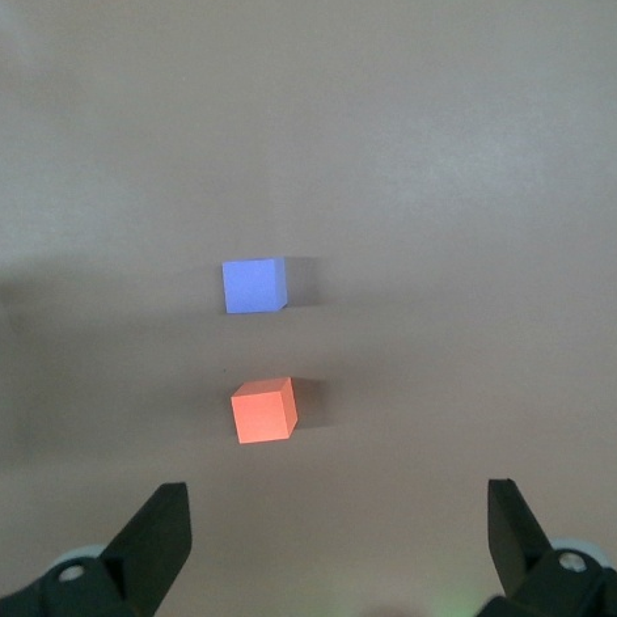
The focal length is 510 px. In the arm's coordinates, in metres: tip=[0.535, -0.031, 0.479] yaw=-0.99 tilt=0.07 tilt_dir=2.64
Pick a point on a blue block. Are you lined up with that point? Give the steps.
Blue block: at (254, 282)
Where the gripper would land: (384, 294)
Error right in the picture ≈ -0.147 m
Error up in the picture ≈ 0.024 m
Picture right, in the arm's axes = (cos(yaw), sin(yaw)) = (cos(-0.99), sin(-0.99)) = (0.549, -0.836)
Picture up, in the arm's axes = (-sin(yaw), cos(yaw)) = (0.836, 0.549)
Move = error right × picture right + error up × picture up = -0.147 × (0.549, -0.836) + 0.024 × (0.836, 0.549) = (-0.061, 0.136) m
Goal = tip + move = (0.535, -0.031) + (-0.061, 0.136) = (0.474, 0.105) m
Length of the move = √((-0.061)² + 0.136²) = 0.149 m
Lined up (within 0.02 m)? 0.149 ≥ 0.02, so no
